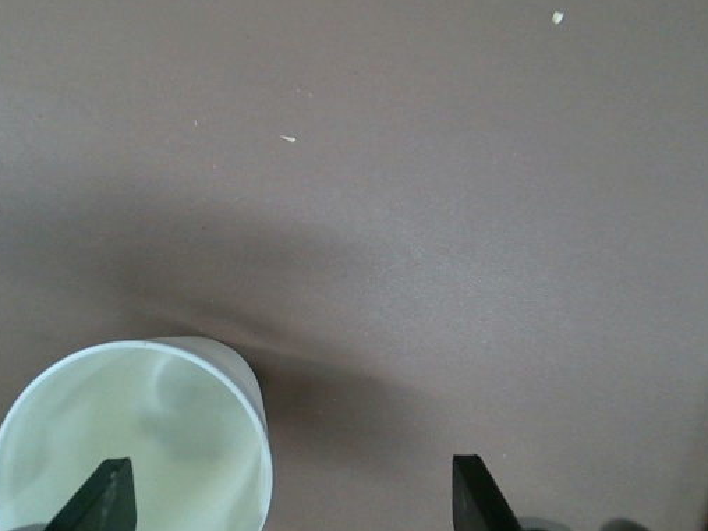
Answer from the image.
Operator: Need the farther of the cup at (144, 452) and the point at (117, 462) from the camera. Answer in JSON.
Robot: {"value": "cup at (144, 452)"}
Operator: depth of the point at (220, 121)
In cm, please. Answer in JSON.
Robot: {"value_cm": 22.0}
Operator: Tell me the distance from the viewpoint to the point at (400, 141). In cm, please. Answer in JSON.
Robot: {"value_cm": 22.6}
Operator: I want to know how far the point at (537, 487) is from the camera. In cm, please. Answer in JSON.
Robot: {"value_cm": 23.2}
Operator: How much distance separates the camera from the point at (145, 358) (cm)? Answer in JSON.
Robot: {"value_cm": 21.6}
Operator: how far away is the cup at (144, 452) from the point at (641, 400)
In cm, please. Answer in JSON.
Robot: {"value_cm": 21.0}
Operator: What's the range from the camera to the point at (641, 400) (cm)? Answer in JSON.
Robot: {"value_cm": 23.6}
